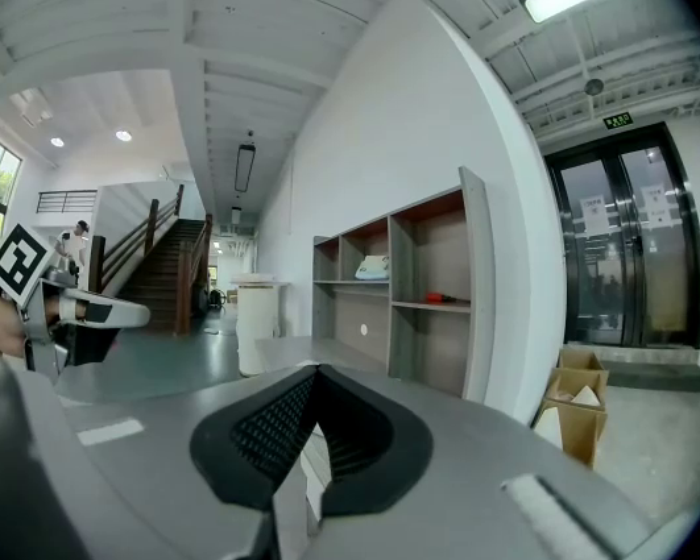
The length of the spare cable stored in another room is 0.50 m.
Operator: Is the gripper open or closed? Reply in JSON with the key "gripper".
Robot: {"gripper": "closed"}
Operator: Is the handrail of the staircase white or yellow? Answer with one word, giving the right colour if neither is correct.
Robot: Brown
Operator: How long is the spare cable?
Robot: The spare cable is 0.50 m long.
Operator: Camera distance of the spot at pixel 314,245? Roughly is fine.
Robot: ~1.1 m
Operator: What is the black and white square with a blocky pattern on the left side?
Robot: A fiducial marker
